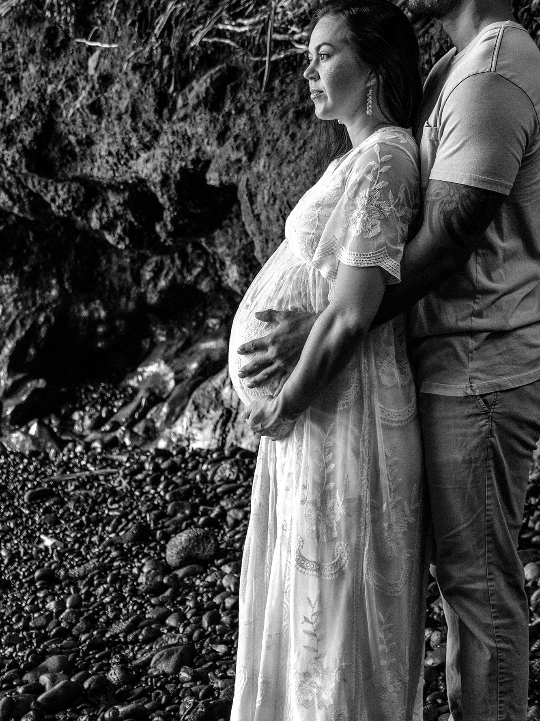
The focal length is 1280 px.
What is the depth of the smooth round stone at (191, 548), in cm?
457.0
